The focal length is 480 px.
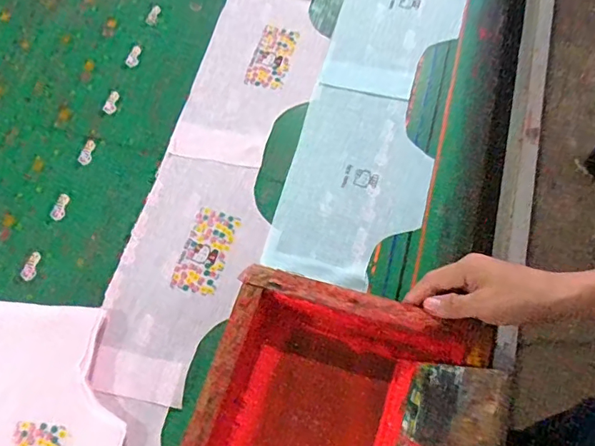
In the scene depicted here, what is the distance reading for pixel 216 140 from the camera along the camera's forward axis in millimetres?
613

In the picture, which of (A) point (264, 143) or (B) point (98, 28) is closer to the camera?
(A) point (264, 143)

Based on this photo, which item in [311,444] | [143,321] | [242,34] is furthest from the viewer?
[242,34]

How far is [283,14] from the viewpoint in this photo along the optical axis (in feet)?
2.26

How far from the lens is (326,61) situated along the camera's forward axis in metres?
0.65

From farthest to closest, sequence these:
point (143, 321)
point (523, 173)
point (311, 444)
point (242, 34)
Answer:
point (242, 34) → point (523, 173) → point (143, 321) → point (311, 444)

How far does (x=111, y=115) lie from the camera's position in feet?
2.11

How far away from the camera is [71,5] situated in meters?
0.72

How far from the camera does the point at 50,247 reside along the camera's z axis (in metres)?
0.58

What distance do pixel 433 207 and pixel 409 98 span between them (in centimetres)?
14.6

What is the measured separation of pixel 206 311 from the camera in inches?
20.74

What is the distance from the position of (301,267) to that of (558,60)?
1.77 m

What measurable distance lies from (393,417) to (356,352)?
0.07m

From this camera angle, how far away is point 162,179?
0.60 metres

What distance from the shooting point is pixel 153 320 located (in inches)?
20.88

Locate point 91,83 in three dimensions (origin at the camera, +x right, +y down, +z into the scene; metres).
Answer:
(-0.262, -0.178, 0.662)

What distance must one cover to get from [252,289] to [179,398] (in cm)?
13.6

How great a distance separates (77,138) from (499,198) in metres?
0.53

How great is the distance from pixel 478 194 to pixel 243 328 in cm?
32.8

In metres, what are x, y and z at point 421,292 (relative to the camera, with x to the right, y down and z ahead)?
(0.125, 0.071, 0.472)

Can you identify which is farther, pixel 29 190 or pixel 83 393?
pixel 29 190

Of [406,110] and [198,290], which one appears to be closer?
[198,290]

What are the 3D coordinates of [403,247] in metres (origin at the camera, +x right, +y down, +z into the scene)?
(0.123, 0.029, 0.548)
